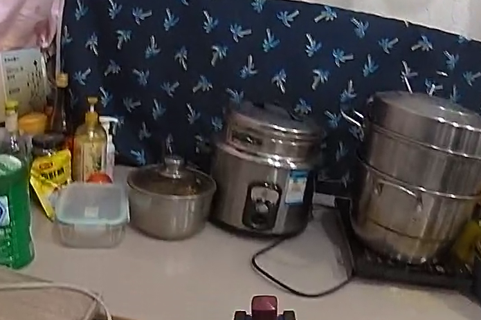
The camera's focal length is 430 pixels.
> in the image, relative to the blue patterned cloth at pixel (x=168, y=58), is the rice cooker left or right?
right
> Which side is the small pot at pixel (x=168, y=195) on compared to the rice cooker in the image, right or left?
left
> Is the small pot at pixel (x=168, y=195) under 40 cm wide?
yes
> Up or down in the image: which way must the rice cooker move to reach the blue patterned cloth at pixel (x=168, y=58)?
up
> vertically in the picture, does the small pot at pixel (x=168, y=195) go down or up to reach the blue patterned cloth at pixel (x=168, y=58)?
up
